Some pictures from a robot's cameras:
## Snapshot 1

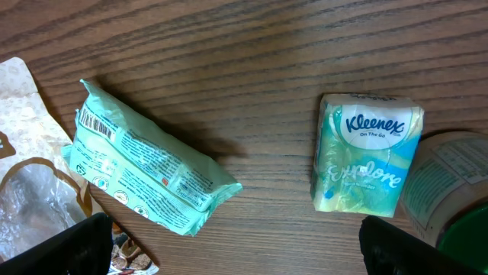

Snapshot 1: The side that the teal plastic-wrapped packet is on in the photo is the left.
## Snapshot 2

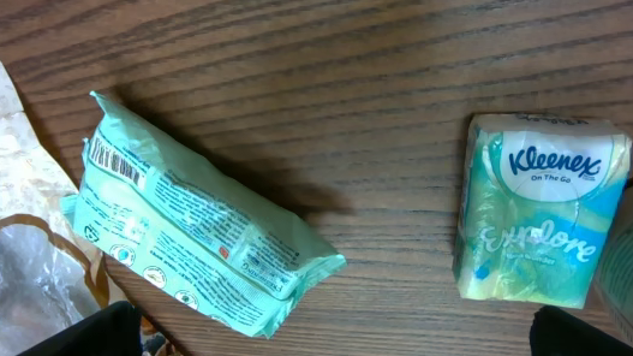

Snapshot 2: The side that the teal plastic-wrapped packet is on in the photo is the left.
